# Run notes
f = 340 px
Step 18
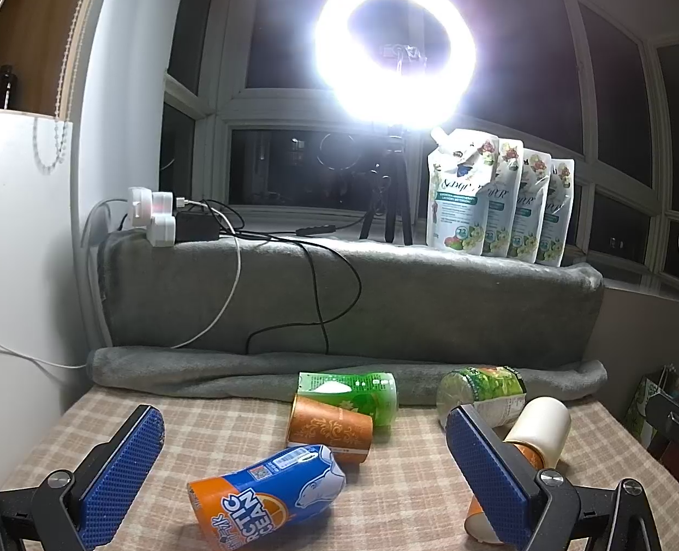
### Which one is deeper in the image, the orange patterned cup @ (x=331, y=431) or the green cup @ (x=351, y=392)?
The green cup.

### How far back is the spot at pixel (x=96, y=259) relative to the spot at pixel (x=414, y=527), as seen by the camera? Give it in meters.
0.152m.

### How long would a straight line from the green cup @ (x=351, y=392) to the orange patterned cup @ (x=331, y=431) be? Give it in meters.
0.070m.

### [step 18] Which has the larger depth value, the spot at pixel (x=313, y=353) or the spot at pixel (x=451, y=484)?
The spot at pixel (x=313, y=353).

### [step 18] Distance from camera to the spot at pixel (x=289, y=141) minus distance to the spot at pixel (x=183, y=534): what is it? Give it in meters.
0.927m.

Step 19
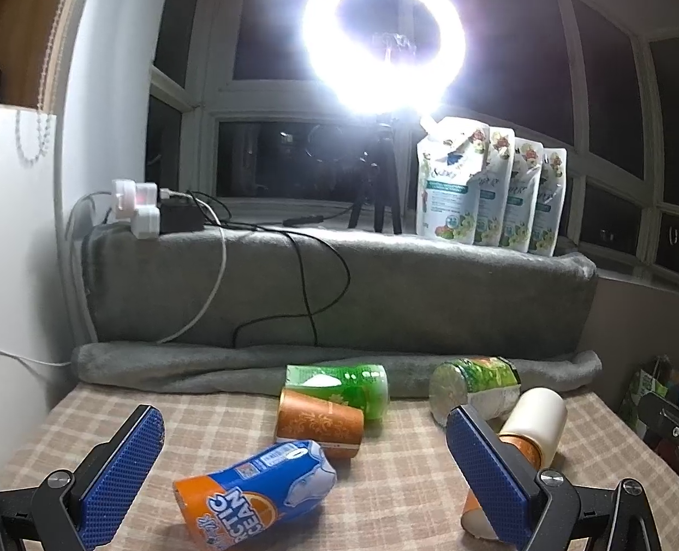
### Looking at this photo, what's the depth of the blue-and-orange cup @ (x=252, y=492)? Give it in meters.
0.192m.

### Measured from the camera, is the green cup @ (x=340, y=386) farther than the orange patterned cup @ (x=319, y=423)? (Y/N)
Y.

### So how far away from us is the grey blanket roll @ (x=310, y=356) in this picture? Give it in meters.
0.416m.

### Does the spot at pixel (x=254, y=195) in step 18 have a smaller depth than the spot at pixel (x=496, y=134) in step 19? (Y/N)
N.

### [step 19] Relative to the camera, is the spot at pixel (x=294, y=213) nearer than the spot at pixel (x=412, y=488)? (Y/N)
N.

